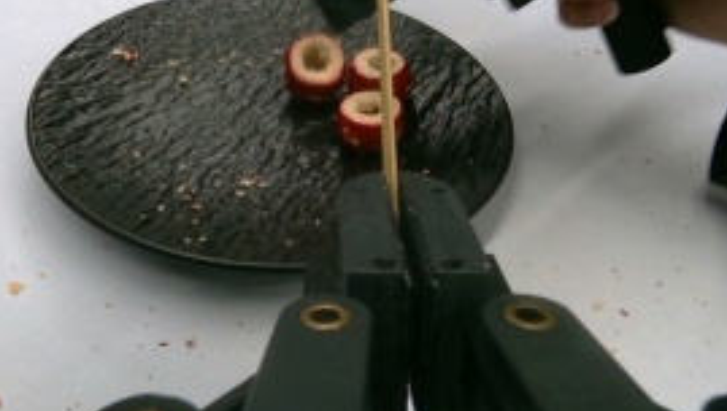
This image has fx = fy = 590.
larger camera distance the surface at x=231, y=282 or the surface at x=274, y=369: The surface at x=231, y=282.
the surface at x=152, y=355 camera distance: 18.5 centimeters.
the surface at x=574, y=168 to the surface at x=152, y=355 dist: 20.4 centimeters.
